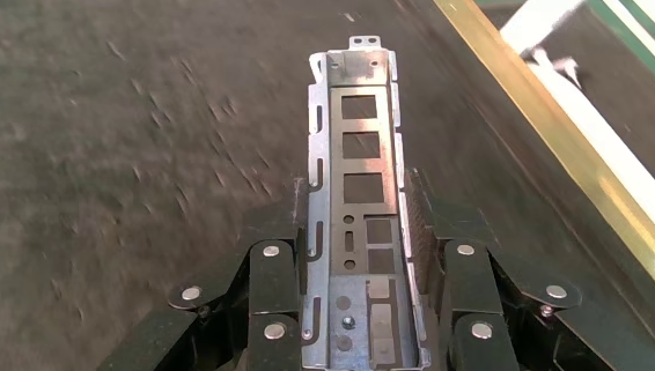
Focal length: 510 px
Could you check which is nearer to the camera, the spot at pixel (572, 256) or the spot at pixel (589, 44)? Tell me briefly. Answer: The spot at pixel (572, 256) is nearer.
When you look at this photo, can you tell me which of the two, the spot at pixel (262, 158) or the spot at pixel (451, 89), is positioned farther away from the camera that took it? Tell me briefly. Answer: Farther: the spot at pixel (451, 89)
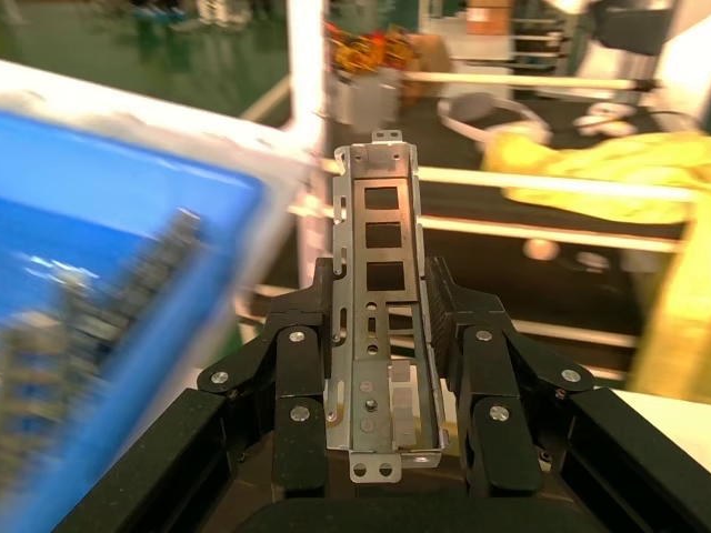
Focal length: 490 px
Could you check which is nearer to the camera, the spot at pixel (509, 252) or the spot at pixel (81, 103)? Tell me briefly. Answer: The spot at pixel (81, 103) is nearer.
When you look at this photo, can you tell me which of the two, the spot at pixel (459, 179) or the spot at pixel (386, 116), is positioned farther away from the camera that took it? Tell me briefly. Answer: Farther: the spot at pixel (386, 116)
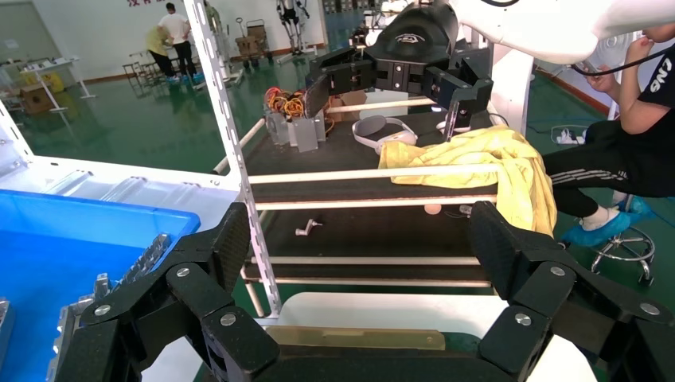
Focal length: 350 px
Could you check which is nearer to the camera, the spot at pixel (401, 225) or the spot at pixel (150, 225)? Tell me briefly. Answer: The spot at pixel (150, 225) is nearer.
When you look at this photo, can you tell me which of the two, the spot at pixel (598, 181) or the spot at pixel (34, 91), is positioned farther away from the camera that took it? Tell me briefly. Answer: Farther: the spot at pixel (34, 91)
